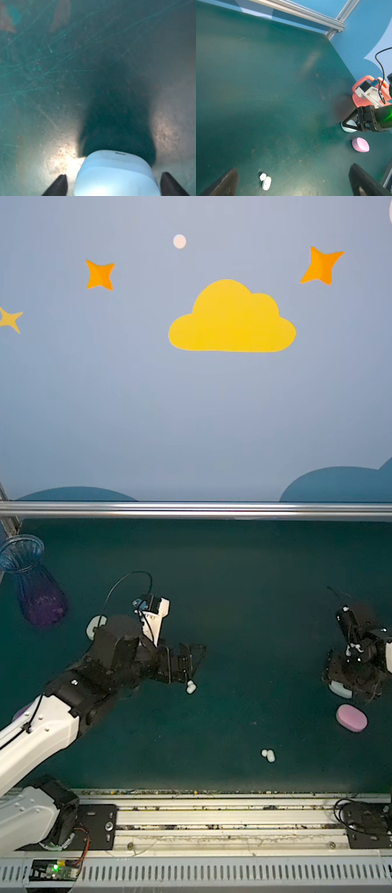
How far is it from the fingertips to the blue case at (x=116, y=190) in m?
0.012
